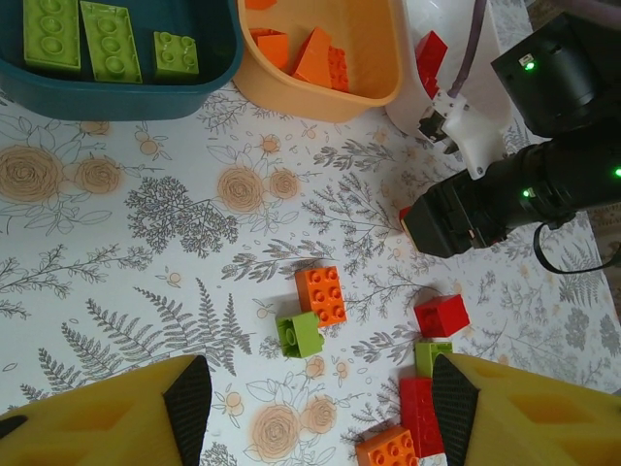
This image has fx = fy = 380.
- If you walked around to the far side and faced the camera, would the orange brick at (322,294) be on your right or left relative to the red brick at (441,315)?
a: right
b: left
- a
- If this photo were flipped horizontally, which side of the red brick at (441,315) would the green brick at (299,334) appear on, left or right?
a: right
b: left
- a
